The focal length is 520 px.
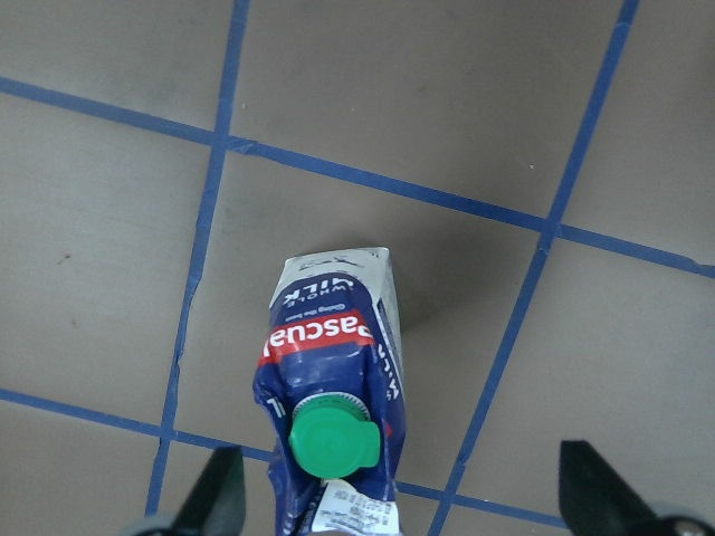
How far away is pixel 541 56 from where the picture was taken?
0.335m

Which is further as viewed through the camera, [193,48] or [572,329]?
[572,329]

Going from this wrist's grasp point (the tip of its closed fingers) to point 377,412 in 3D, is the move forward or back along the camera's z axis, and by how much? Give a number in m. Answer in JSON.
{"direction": "forward", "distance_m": 0.047}

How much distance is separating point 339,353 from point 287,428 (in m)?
0.036

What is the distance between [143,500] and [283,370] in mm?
316

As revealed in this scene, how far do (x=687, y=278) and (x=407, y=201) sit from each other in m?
0.215

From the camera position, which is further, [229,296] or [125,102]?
[229,296]

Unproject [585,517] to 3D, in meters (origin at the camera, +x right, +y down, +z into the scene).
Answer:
(0.055, 0.063, 0.128)

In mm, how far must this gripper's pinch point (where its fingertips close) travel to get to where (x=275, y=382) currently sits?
69

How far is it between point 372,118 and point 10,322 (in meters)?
0.313

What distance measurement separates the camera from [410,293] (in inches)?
15.07

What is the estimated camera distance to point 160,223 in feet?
1.211

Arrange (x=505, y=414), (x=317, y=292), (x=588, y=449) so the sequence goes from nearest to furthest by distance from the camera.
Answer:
(x=588, y=449), (x=317, y=292), (x=505, y=414)

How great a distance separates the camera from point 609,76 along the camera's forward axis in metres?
0.338

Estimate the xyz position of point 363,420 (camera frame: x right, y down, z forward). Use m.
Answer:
(0.000, 0.061, 0.203)

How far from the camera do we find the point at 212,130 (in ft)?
1.148

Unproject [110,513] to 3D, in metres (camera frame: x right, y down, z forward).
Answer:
(-0.219, 0.214, 0.442)

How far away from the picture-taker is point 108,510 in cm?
44.1

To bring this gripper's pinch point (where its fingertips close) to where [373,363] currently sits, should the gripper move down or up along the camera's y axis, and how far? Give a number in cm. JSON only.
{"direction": "up", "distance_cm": 2.0}

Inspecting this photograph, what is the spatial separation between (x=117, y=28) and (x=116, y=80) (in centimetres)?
3.3

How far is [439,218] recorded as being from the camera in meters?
0.367

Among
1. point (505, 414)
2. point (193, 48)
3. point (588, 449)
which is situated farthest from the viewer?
point (505, 414)

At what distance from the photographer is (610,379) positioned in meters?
0.402

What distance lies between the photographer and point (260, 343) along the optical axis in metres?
0.396

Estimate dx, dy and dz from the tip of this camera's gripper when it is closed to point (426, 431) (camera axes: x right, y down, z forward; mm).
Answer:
(39, 75, 257)

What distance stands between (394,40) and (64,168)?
24.2 centimetres

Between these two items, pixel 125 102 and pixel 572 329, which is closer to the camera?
pixel 125 102
